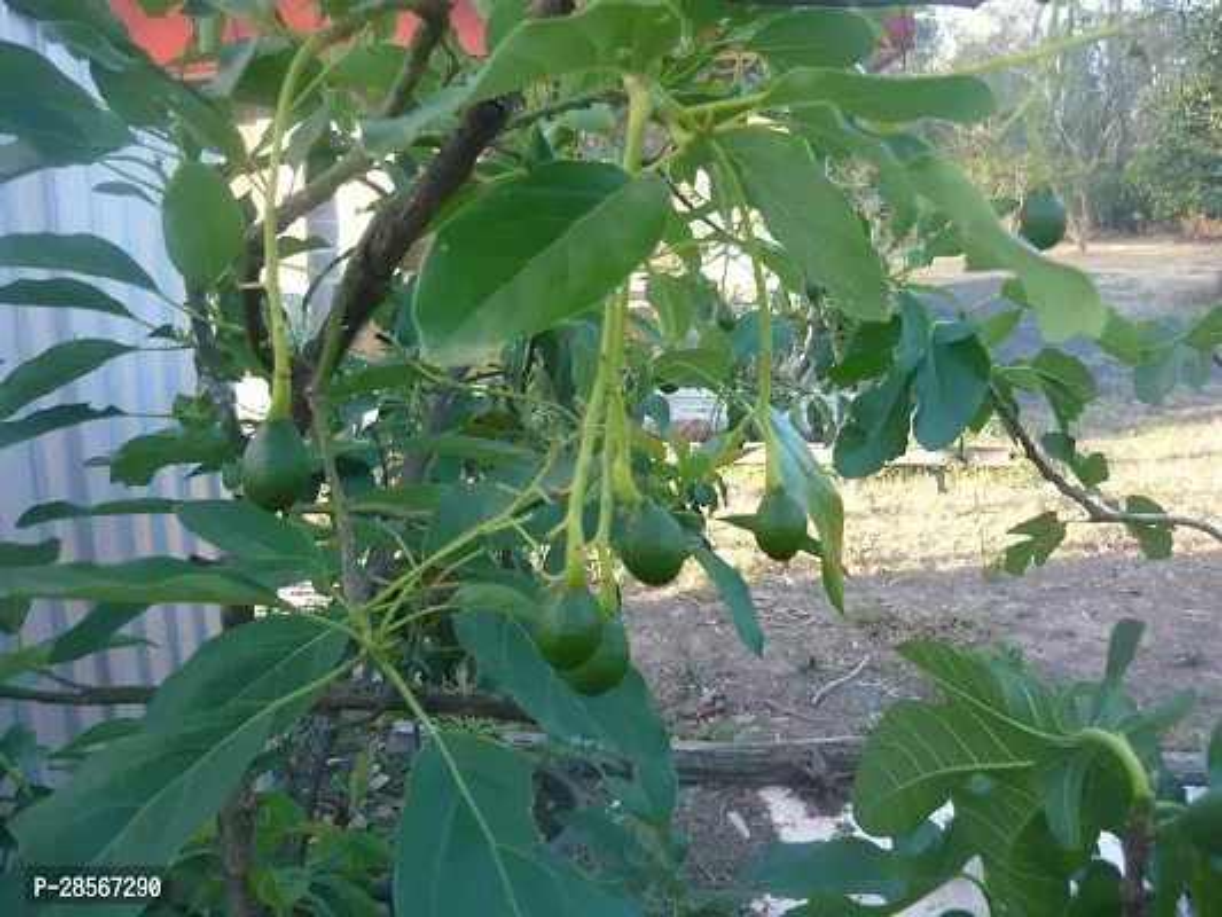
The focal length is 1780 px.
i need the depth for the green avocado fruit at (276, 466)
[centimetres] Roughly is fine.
89 cm or so.
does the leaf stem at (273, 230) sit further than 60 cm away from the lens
Yes.
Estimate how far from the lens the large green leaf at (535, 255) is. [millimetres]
699 mm from the camera.
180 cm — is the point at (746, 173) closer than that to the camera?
Yes.
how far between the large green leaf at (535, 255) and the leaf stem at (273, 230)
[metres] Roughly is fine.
I get 0.17 m.
